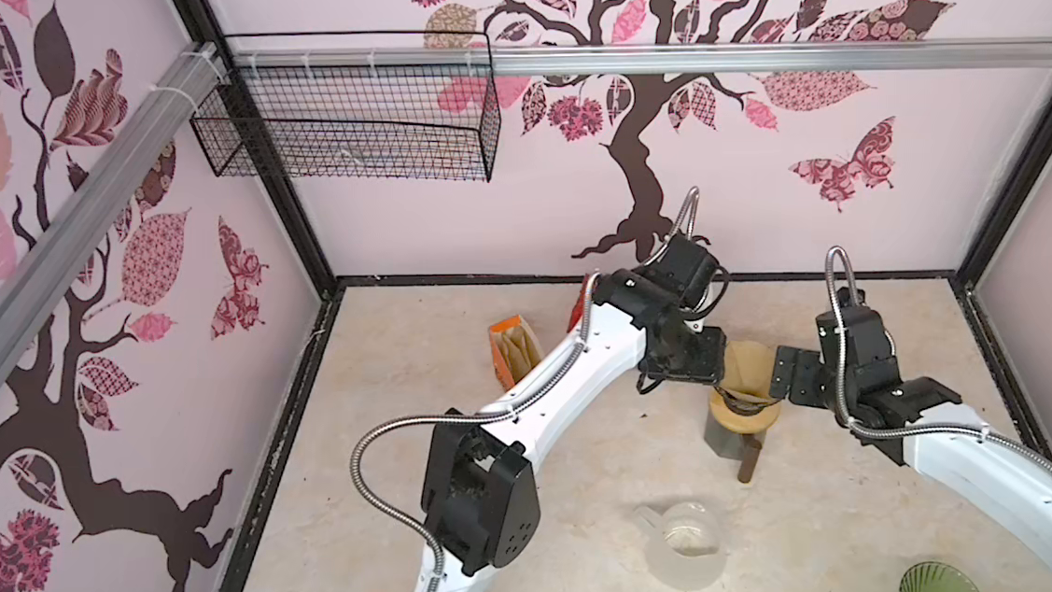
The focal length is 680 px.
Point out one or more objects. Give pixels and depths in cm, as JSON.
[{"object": "frosted white glass pitcher", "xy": [686, 547], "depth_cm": 91.6}, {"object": "black wire basket", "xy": [313, 107], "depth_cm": 96.3}]
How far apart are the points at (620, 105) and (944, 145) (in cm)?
54.1
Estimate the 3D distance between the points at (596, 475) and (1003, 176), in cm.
84.0
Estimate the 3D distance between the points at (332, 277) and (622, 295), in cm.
77.8
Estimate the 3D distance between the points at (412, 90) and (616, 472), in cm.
61.4
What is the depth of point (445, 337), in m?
1.15
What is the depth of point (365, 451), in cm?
54.1
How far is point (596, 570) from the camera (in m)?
0.90
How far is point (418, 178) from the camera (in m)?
0.90
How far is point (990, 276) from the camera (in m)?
1.24
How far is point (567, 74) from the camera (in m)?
0.98
